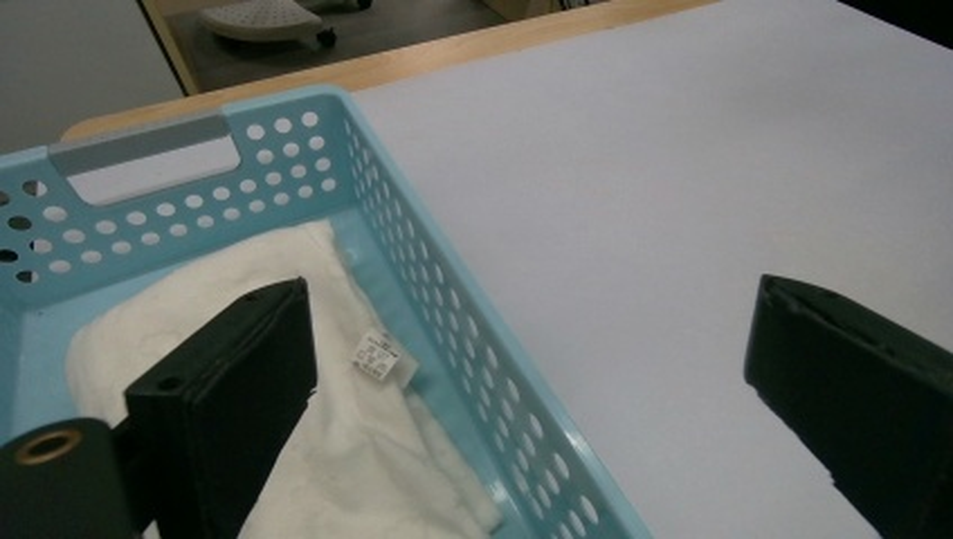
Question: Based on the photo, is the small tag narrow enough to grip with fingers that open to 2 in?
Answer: Yep

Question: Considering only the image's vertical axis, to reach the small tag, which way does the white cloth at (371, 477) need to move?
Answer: Up

